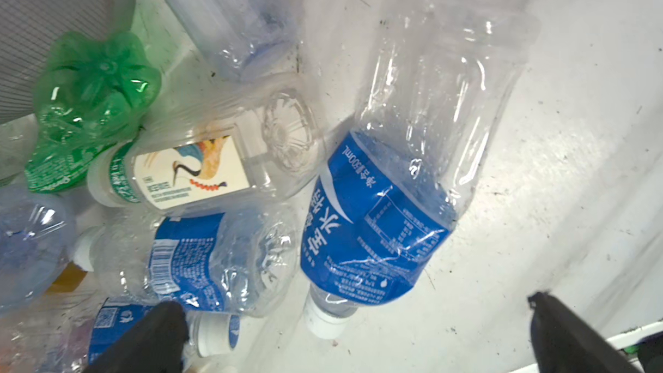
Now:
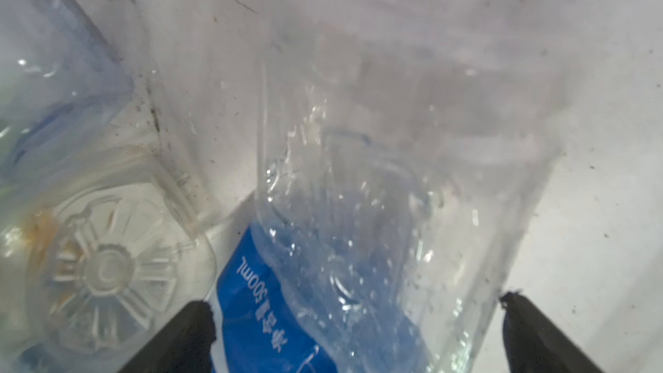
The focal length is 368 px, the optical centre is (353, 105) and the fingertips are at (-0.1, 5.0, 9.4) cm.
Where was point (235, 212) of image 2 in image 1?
[336, 128]
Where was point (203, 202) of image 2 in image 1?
[317, 119]
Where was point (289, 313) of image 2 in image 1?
[376, 169]
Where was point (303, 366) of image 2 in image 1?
[383, 196]
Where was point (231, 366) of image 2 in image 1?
[340, 199]
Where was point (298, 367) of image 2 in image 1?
[380, 197]
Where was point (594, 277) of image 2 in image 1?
[558, 185]
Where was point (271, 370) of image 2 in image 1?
[364, 198]
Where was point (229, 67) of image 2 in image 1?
[348, 36]
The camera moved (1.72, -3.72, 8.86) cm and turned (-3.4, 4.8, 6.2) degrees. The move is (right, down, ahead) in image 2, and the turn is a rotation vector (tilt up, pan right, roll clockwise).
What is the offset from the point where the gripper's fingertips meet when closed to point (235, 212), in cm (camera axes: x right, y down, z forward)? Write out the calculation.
Match in image 1: (336, 128)
Lens distortion: small
Corrected for the turn = (336, 128) rotated by (3.4, -4.8, -6.2) degrees = (306, 110)
Shift in y = 110 - 212 = -102 px
Pixels from centre = 110 - 105 = 5 px
Depth = (focal length * move down - pixels from centre * move ahead) / shift = (368 * (-3.72) - 5 * 8.86) / (-102) = (-1368.96 - 44.3) / (-102) = -1413.26 / (-102) = 13.9 cm
Right of the camera ~ -4.4 cm
Down from the camera ~ 3.8 cm
Offset = (right, down, depth) - fingertips = (-4.4, 3.8, 13.9) - (-0.1, 5.0, 9.4) = (-4.3, -1.2, 4.5) cm
Between the fingers? no
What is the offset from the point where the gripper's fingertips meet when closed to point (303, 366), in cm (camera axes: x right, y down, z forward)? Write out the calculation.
Match in image 1: (383, 196)
Lens distortion: small
Corrected for the turn = (383, 196) rotated by (3.4, -4.8, -6.2) degrees = (360, 171)
Shift in y = 171 - 366 = -195 px
Pixels from centre = 171 - 105 = 66 px
Depth = (focal length * move down - pixels from centre * move ahead) / shift = (368 * (-3.72) - 66 * 8.86) / (-195) = (-1368.96 - 584.76) / (-195) = -1953.72 / (-195) = 10.0 cm
Right of the camera ~ -1.4 cm
Down from the camera ~ 6.6 cm
Offset = (right, down, depth) - fingertips = (-1.4, 6.6, 10.0) - (-0.1, 5.0, 9.4) = (-1.3, 1.6, 0.6) cm
Between the fingers? no
